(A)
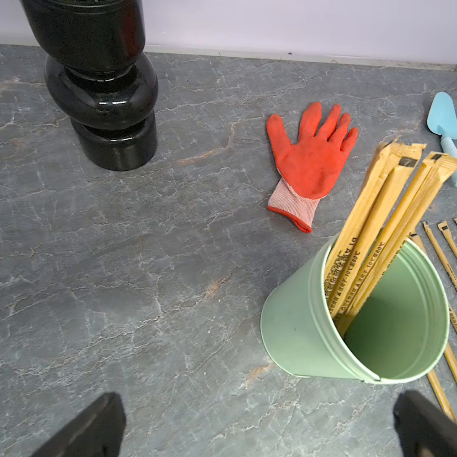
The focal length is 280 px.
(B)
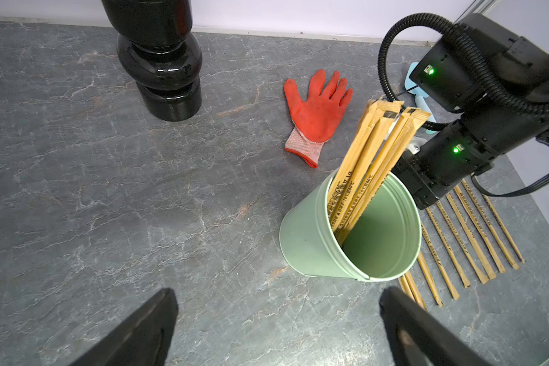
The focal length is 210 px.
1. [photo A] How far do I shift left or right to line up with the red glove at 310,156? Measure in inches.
3.3in right.
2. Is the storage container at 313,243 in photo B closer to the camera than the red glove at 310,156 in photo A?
Yes.
